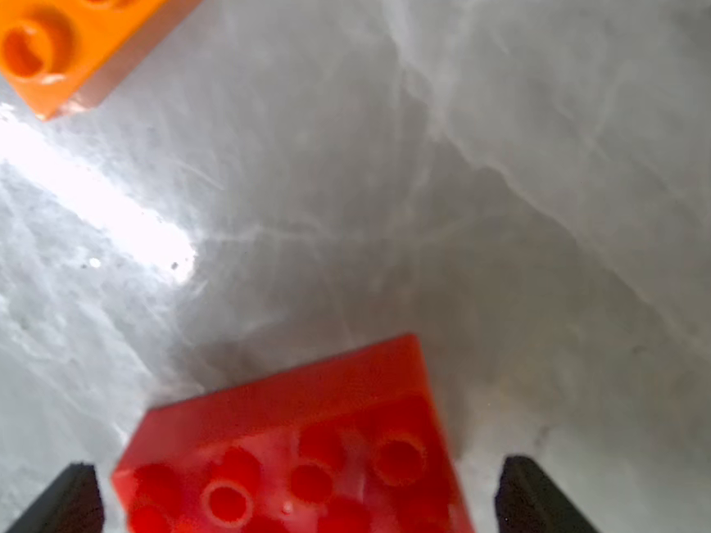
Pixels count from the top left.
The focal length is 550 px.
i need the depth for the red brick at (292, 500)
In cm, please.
approx. 10.3 centimetres
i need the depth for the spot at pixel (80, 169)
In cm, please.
approx. 10.6 centimetres
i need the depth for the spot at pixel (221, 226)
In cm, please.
approx. 11.1 centimetres
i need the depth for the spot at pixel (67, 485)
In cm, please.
approx. 8.9 centimetres
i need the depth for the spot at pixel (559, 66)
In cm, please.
approx. 10.1 centimetres
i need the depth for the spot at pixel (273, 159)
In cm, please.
approx. 10.6 centimetres
